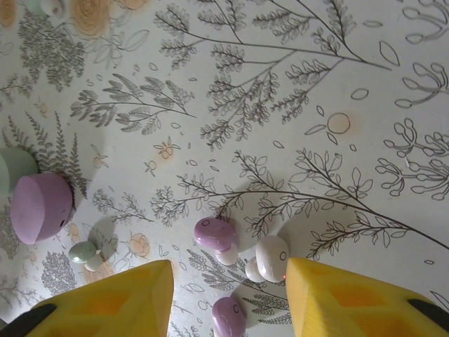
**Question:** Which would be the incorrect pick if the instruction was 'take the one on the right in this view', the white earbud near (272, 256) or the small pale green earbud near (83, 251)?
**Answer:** the small pale green earbud

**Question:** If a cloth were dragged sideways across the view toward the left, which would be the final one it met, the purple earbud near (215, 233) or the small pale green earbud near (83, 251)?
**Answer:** the small pale green earbud

